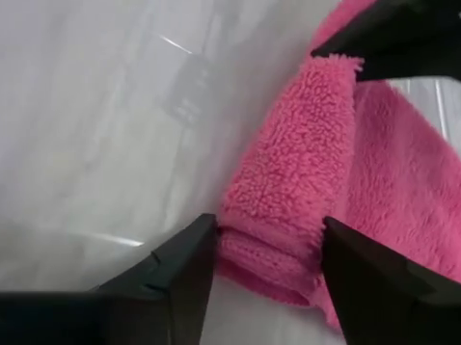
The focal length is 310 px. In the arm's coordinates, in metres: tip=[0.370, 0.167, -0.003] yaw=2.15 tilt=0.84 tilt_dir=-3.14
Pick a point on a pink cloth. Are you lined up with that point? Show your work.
Pink cloth: pixel (348, 160)
Spot straight below the gripper: (270, 225)
Error right in the picture ≈ 0.027 m
Error up in the picture ≈ 0.025 m
Picture right, in the arm's axes = (cos(yaw), sin(yaw)) = (cos(2.15), sin(2.15)) = (-0.547, 0.837)
Picture up, in the arm's axes = (-sin(yaw), cos(yaw)) = (-0.837, -0.547)
Move = error right × picture right + error up × picture up = 0.027 × (-0.547, 0.837) + 0.025 × (-0.837, -0.547) = (-0.036, 0.009) m
New position = tip + move = (0.370, 0.167) + (-0.036, 0.009) = (0.334, 0.176) m
Length of the move = √((-0.036)² + 0.009²) = 0.037 m
Lined up (within 0.02 m)? 0.037 ≥ 0.02, so no
